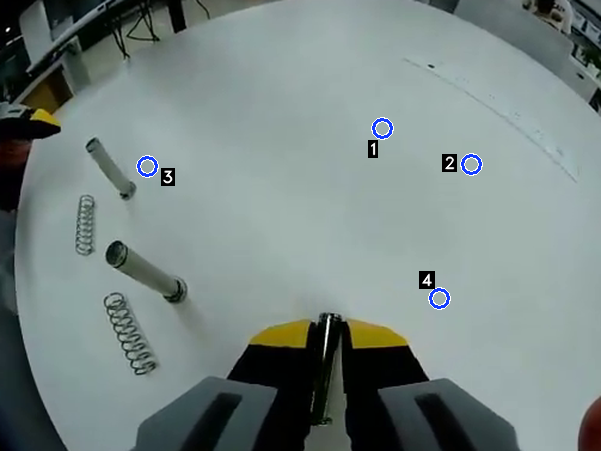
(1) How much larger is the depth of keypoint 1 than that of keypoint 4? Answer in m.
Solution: 0.071 m
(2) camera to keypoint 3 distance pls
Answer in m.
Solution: 0.189 m
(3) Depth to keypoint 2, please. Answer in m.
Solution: 0.176 m
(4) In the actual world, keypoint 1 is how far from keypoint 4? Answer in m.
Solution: 0.145 m
